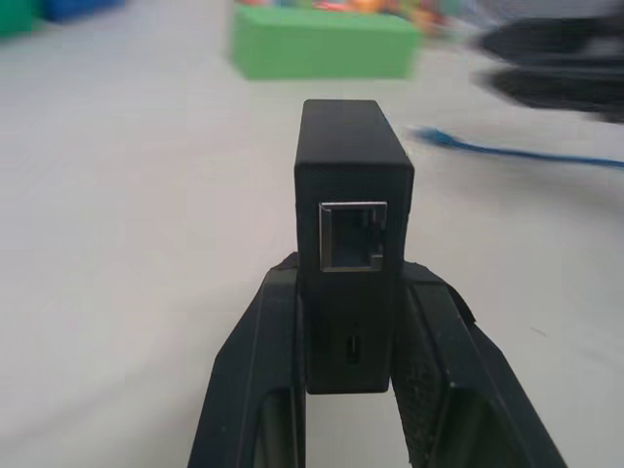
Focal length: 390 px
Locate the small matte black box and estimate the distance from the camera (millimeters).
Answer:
(x=350, y=186), 69 mm
